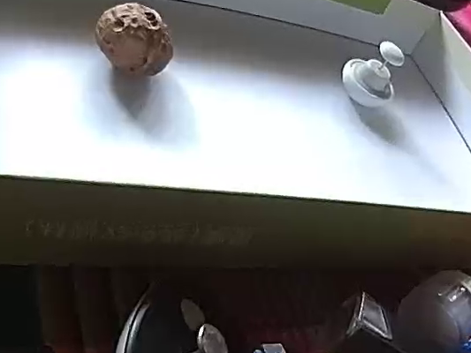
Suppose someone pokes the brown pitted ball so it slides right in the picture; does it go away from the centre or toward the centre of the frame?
Toward the centre.

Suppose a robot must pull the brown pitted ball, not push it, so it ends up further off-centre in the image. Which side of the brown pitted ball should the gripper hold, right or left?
Left.

